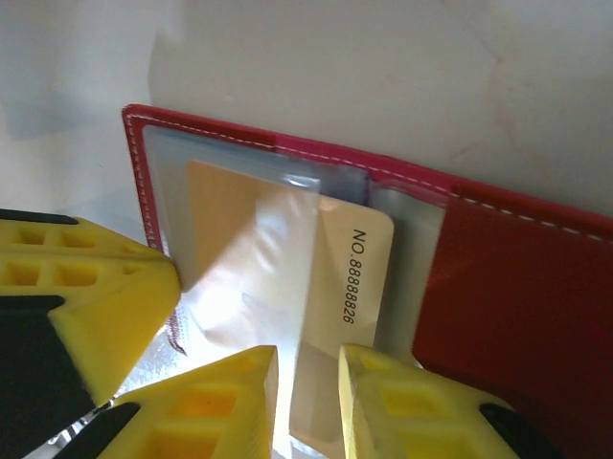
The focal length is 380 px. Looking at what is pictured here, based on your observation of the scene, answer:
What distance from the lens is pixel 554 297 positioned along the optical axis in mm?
62

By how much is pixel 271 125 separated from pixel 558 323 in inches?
2.79

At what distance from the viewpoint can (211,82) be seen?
9.6cm

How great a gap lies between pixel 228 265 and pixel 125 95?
66 mm

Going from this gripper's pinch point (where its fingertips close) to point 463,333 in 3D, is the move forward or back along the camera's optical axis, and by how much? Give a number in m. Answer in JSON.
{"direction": "back", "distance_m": 0.019}

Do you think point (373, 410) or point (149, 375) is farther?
point (149, 375)

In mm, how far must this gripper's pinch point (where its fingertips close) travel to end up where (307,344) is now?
6

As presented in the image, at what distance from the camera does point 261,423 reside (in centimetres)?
6.6

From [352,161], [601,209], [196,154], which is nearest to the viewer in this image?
[601,209]

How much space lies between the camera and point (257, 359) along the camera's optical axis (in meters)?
0.08

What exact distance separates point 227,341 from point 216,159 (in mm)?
62

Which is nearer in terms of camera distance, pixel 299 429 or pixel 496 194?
pixel 496 194

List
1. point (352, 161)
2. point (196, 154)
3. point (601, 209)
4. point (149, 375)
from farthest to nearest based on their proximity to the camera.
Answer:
point (149, 375), point (196, 154), point (352, 161), point (601, 209)

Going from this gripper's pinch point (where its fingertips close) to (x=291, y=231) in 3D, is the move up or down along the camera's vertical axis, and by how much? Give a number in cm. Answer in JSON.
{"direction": "up", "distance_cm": 3.3}

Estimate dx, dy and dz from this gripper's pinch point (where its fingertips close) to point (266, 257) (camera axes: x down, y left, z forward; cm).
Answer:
(-2.6, 1.1, 0.3)

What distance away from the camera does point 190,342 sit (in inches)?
5.69

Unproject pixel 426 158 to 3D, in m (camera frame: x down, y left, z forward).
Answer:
(-0.014, -0.023, 0.071)

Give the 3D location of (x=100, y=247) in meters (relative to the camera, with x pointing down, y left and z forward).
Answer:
(0.005, 0.063, 0.116)

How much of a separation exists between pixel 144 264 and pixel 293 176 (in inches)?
2.35

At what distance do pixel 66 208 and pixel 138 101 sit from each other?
0.343 feet

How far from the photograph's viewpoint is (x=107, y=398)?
0.339 feet

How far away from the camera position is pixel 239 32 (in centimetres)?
8.5

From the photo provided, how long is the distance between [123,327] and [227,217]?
0.138 feet

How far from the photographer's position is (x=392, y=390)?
2.78 inches

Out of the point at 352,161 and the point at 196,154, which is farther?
the point at 196,154

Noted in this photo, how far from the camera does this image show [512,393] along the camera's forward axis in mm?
73

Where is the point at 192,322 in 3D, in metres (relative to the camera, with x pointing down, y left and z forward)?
(0.034, 0.040, 0.135)
